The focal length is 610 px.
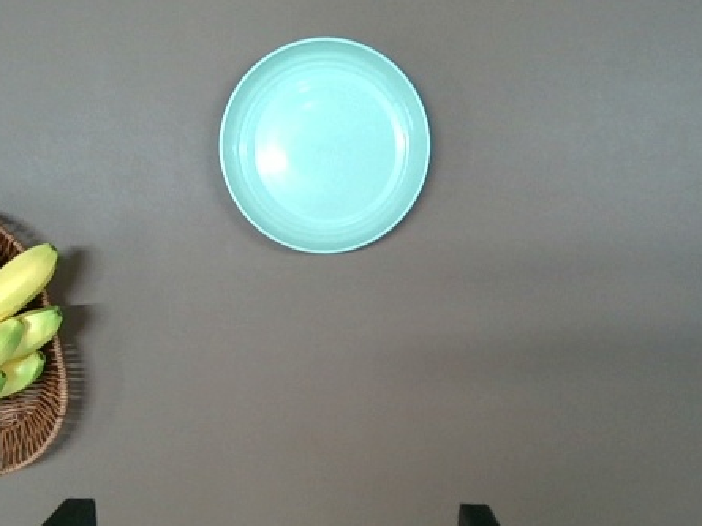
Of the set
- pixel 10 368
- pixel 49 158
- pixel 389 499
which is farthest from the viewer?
pixel 389 499

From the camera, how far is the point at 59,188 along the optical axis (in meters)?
0.60

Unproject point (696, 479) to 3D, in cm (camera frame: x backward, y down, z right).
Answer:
(-65.8, 23.3, 37.0)

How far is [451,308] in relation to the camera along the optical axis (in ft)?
2.07

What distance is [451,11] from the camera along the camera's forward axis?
604 millimetres

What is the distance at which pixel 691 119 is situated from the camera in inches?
24.50

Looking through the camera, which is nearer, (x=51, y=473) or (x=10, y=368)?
(x=10, y=368)

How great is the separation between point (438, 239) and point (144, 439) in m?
0.38

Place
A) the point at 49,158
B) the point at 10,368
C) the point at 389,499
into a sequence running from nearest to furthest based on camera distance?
1. the point at 10,368
2. the point at 49,158
3. the point at 389,499

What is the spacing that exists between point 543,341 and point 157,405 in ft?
1.34

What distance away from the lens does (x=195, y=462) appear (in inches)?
25.10

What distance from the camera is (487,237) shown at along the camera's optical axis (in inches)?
24.63

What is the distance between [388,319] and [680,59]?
1.231 feet

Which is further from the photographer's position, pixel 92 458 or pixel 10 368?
pixel 92 458

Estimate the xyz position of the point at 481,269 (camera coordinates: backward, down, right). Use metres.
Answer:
(-0.628, 0.007, 0.131)

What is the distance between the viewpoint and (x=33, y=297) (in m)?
0.59

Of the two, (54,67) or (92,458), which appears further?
(92,458)

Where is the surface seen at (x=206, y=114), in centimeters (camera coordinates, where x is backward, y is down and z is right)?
(-60.4, -14.5, -14.2)

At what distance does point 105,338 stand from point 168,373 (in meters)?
0.07

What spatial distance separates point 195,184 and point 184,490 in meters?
0.33

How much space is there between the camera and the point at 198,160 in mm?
608

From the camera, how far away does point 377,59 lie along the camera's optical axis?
0.58 m

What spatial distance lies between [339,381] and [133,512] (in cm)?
27.2
